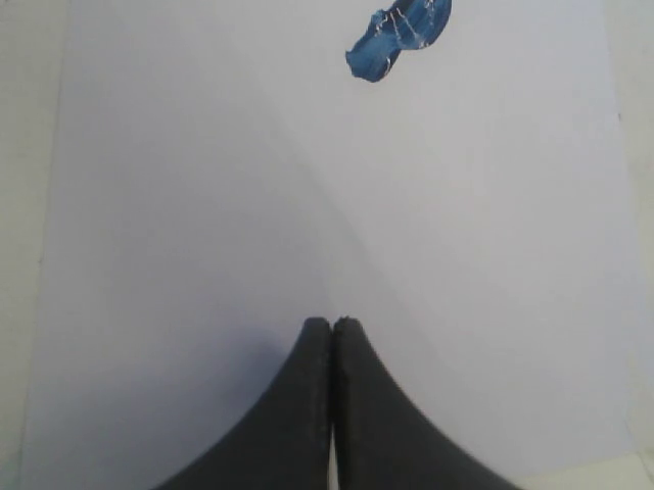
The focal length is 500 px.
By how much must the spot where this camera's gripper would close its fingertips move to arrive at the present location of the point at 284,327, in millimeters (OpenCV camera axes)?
(-13, -4, 15)

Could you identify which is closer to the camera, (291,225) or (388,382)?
(388,382)

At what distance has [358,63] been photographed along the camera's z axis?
17.0 centimetres

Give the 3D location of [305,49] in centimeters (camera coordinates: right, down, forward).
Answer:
(-0.6, -5.5, 16.1)

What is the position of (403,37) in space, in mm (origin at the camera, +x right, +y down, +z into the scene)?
(28, -66, 181)

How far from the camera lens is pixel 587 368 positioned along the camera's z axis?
18.6 centimetres

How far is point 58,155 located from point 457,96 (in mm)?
136

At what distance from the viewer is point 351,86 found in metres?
0.17

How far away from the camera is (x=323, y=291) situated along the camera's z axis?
5.63 inches

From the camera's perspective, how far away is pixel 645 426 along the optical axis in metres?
0.19

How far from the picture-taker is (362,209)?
0.513ft

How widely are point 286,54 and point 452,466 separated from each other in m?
0.13

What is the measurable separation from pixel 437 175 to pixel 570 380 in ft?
0.29

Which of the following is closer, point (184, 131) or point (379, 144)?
point (184, 131)

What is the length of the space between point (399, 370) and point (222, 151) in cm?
8.1

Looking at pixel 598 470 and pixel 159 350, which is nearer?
pixel 159 350

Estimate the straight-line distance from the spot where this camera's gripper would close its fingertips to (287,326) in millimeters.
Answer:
20

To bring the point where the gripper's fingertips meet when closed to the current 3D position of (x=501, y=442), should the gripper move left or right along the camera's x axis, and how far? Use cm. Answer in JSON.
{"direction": "right", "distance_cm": 5.3}

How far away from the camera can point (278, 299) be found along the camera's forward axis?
136mm

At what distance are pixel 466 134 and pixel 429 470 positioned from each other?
14.4 centimetres

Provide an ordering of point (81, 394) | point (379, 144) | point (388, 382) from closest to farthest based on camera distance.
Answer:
point (388, 382) < point (81, 394) < point (379, 144)

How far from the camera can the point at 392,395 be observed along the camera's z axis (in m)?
0.08

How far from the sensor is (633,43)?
0.25 m

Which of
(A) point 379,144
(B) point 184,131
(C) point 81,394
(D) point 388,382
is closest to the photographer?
(D) point 388,382

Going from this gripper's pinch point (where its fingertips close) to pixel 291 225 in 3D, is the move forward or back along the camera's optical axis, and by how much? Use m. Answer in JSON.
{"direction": "forward", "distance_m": 0.024}

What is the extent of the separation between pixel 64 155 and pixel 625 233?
21.4cm

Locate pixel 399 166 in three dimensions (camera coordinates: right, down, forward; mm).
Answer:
(25, -19, 167)
